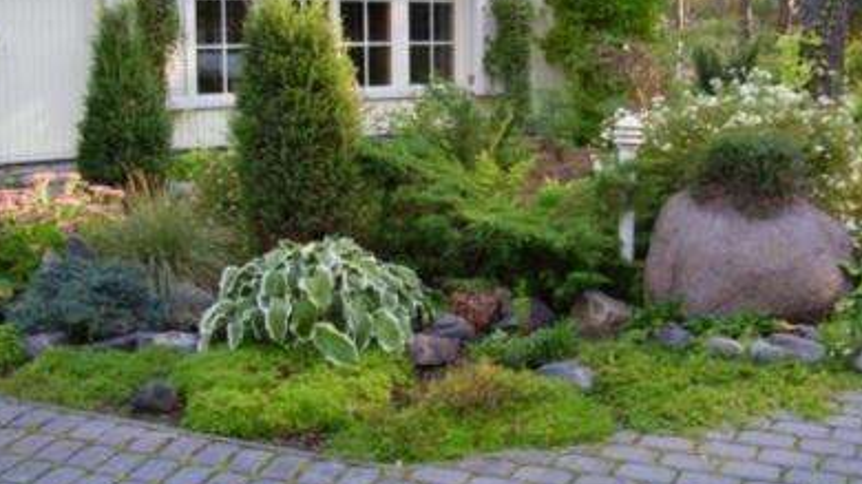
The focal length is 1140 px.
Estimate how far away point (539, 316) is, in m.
6.109
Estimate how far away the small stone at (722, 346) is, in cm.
542.2
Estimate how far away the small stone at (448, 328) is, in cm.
581.6
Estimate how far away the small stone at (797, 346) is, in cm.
544.9
